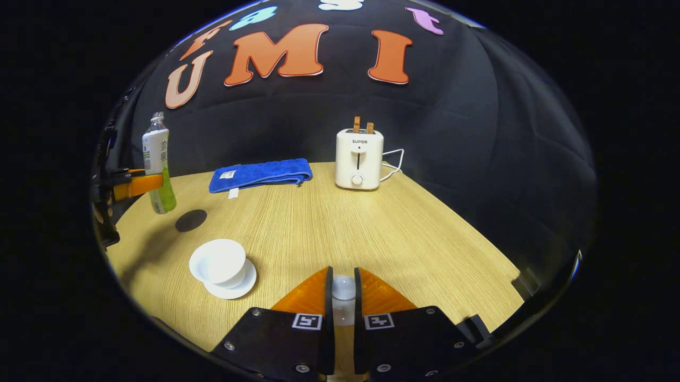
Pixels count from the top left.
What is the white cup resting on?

The white cup is resting on a white saucer.

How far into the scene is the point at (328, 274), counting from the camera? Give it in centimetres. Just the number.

13.0

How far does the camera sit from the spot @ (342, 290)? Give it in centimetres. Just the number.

11.6

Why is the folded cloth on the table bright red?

The folded cloth isn't red; it is blue.

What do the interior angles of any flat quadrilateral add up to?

The interior angles of a flat quadrilateral add up to 360 degrees.

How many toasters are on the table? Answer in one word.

One

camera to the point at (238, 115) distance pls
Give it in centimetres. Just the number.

50.5

